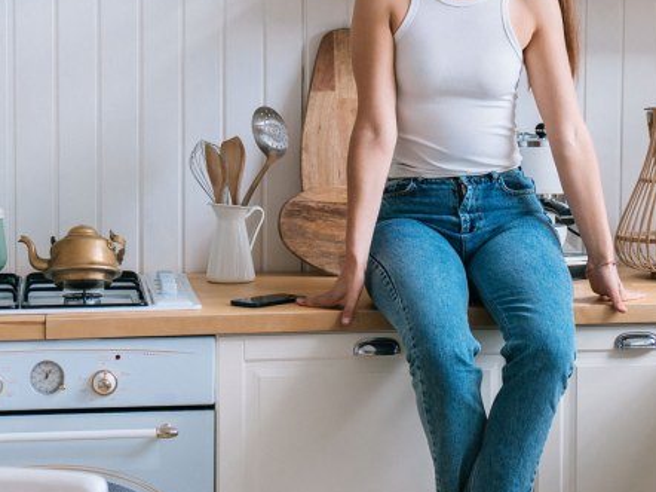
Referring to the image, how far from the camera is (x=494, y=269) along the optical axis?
2450 mm

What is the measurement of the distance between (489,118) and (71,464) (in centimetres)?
89

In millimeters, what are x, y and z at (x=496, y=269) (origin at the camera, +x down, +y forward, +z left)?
(38, 2446, -272)

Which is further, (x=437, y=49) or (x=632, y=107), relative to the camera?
(x=632, y=107)

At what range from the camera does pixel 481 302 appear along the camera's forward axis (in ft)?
8.25

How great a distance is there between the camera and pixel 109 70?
9.71 ft

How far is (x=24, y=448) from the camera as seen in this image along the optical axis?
243 centimetres

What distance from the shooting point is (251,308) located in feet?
8.29

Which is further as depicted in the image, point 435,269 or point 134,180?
point 134,180

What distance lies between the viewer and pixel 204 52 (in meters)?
2.98

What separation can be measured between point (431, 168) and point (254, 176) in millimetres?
529

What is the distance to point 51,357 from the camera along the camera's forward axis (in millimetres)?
2439

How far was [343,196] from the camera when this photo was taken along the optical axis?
9.49 ft

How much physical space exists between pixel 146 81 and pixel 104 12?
6.0 inches

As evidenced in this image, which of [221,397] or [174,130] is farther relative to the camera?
[174,130]

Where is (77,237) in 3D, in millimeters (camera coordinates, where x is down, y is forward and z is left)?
(-15, 2615, 424)

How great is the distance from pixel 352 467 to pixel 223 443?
0.72 feet

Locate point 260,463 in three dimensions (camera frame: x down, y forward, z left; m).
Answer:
(0.36, 2.52, 0.11)

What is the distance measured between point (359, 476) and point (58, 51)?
1029 millimetres

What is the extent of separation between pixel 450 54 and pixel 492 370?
0.53 m

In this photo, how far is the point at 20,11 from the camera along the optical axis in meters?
2.93
